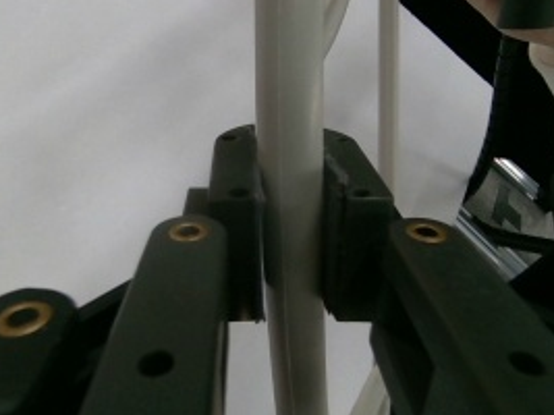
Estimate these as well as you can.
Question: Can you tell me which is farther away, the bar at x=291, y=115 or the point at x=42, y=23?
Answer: point at x=42, y=23

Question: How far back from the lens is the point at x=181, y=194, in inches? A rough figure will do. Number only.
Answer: 10

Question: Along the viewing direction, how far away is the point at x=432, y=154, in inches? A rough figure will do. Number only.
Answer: 15

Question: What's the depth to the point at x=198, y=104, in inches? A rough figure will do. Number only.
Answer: 11

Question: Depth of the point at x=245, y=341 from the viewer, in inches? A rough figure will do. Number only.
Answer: 9

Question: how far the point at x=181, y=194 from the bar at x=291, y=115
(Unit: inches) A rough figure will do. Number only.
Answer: 6

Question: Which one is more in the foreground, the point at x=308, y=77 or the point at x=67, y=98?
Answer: point at x=308, y=77

